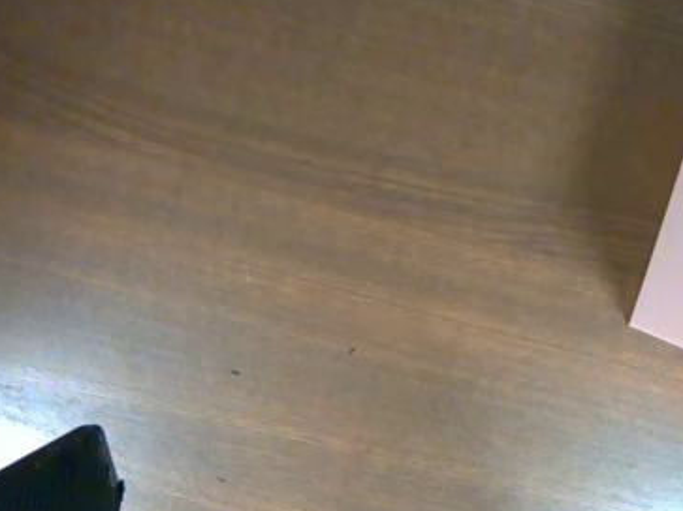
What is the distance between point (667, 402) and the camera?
1.350ft

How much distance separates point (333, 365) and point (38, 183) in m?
0.250

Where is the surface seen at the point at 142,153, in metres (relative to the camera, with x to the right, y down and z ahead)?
(-0.141, -0.074, 0.456)

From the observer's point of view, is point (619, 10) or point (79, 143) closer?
point (619, 10)

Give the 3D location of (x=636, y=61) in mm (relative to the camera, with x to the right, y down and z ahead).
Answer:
(210, -139, 409)

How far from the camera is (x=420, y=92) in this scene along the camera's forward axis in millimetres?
429

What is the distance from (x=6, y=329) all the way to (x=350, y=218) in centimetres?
26.2

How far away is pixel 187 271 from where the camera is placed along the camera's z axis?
45.3 centimetres

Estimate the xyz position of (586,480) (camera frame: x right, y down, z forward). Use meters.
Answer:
(0.174, 0.161, 0.420)

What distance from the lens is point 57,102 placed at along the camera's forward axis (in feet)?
1.518

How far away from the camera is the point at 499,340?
1.397ft

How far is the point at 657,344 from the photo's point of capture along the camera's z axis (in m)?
0.411

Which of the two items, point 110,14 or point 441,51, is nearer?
point 441,51

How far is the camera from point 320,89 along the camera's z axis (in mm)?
438

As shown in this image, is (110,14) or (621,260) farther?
(110,14)

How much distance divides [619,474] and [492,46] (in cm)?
31.9

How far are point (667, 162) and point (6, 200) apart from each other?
47.5cm

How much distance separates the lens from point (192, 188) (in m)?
0.451

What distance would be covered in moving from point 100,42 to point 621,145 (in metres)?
0.381

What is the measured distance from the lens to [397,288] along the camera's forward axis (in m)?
0.434

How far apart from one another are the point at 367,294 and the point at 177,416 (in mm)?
162
